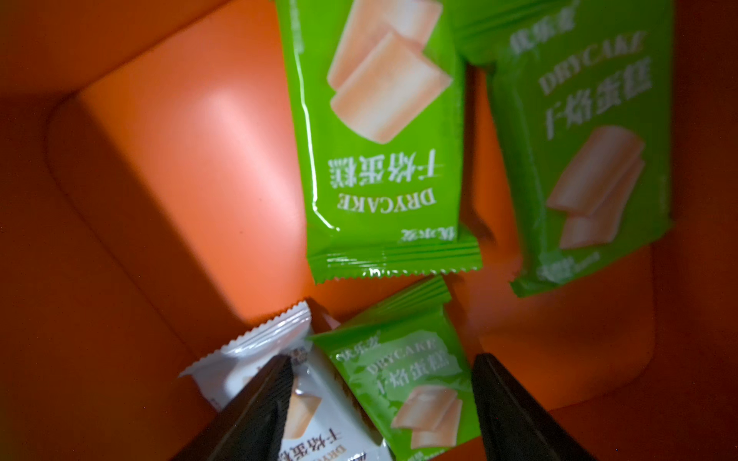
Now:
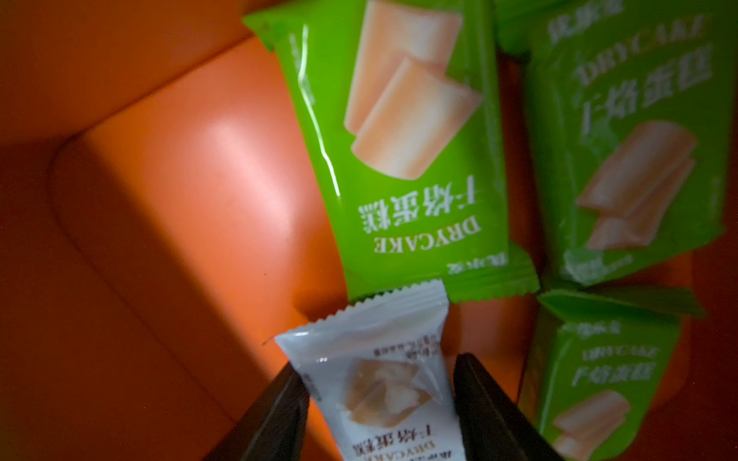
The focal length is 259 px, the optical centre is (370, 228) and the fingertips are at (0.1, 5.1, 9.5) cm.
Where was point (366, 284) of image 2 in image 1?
[326, 239]
